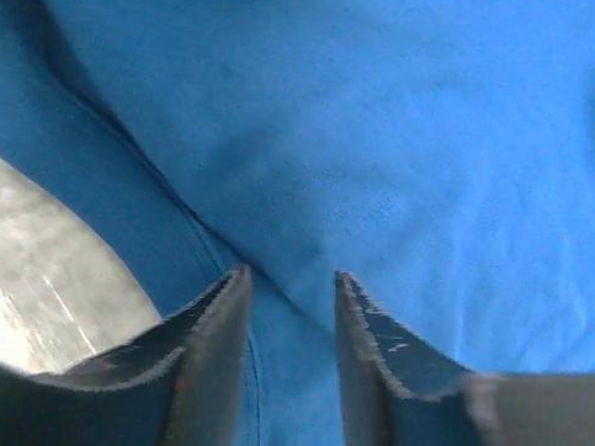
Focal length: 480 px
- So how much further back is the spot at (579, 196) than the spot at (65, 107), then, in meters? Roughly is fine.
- 0.10 metres
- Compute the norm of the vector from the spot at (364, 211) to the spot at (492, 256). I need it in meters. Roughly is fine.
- 0.08 metres
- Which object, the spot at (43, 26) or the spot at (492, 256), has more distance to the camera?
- The spot at (492, 256)
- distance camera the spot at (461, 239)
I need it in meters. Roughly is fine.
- 0.20 metres
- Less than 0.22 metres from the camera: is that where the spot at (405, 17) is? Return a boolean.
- True
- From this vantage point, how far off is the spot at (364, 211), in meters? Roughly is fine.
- 0.17 metres
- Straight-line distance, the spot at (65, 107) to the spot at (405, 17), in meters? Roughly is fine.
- 0.11 metres
